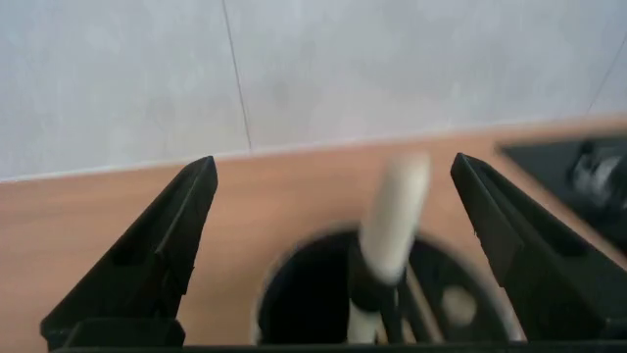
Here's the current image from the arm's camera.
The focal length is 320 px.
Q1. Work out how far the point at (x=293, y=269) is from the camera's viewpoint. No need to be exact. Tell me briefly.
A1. I'd say 20 cm.

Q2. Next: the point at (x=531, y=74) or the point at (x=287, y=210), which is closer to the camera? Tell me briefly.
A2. The closer one is the point at (x=287, y=210).

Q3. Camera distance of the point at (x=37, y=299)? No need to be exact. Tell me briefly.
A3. Somewhere near 40 cm.

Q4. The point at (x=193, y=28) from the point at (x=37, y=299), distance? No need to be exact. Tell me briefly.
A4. 46 cm

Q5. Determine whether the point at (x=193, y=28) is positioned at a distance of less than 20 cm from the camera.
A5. no

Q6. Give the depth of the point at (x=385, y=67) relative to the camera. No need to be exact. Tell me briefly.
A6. I'd say 61 cm.

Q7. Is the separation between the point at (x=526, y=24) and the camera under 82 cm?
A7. yes

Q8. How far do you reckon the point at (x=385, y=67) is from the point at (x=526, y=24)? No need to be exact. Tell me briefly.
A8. That's roughly 26 cm.

